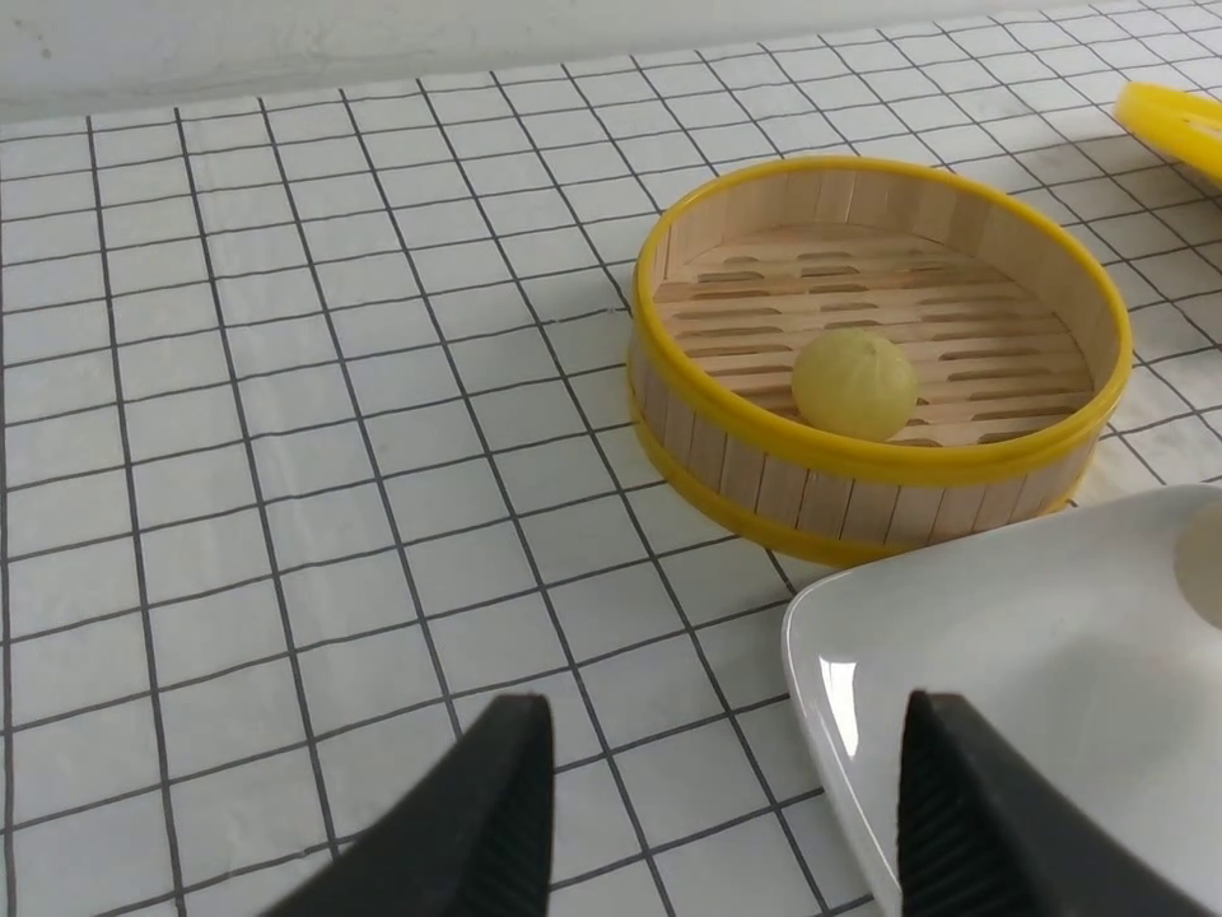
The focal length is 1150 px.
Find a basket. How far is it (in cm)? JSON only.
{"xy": [817, 243], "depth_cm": 60.4}
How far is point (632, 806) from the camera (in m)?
0.40
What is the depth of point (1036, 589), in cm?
48.1
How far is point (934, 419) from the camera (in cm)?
52.3
